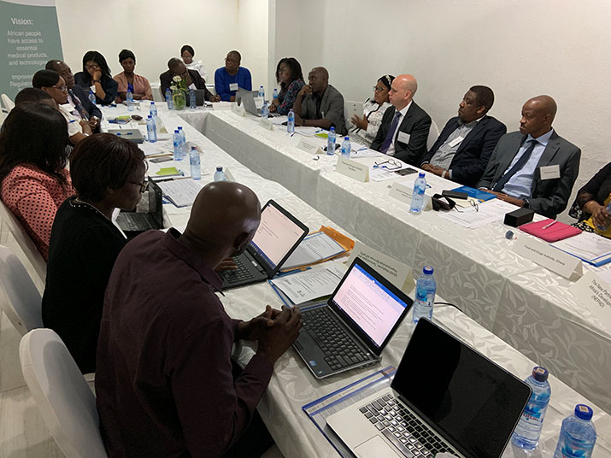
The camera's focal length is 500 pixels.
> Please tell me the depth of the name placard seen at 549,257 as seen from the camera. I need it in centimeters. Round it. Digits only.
179
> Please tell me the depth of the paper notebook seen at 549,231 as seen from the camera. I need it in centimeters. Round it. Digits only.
204
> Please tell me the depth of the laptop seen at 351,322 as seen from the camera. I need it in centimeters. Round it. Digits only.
137
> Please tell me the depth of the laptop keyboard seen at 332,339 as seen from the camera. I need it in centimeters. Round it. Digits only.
133
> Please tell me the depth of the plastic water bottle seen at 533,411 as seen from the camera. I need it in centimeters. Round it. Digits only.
110
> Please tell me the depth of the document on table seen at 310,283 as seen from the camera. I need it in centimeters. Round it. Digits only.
158
